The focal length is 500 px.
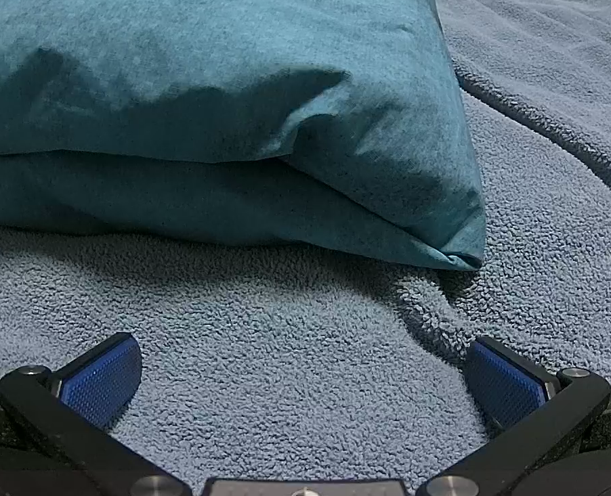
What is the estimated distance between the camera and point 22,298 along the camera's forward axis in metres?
0.157

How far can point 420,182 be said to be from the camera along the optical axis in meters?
0.149

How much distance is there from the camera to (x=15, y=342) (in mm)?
144

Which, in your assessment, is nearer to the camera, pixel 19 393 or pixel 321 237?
pixel 19 393

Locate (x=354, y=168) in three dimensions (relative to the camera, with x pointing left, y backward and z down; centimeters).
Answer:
(-1.4, -14.7, -2.3)

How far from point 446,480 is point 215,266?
0.121m

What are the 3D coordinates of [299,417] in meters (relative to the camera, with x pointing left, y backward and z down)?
(0.002, -0.134, 0.047)

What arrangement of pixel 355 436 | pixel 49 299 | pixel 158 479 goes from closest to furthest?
1. pixel 158 479
2. pixel 355 436
3. pixel 49 299

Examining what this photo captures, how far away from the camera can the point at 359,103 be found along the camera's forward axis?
0.140 m

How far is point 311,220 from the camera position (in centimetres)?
16.2

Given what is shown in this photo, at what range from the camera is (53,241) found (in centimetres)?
17.4

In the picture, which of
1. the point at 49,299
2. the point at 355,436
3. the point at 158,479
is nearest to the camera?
the point at 158,479

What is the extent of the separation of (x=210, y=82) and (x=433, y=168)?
0.070 metres

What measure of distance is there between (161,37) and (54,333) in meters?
0.098

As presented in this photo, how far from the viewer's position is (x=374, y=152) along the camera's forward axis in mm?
146

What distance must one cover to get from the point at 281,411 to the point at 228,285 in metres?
0.048

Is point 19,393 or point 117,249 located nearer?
point 19,393

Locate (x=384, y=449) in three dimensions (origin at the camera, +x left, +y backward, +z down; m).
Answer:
(-0.021, -0.127, 0.054)

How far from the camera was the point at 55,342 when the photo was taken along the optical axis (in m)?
0.146

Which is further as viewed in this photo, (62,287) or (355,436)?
(62,287)

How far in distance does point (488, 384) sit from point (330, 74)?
0.094 metres

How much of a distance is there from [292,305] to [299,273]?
0.043ft

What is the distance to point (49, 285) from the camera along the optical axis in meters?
0.161
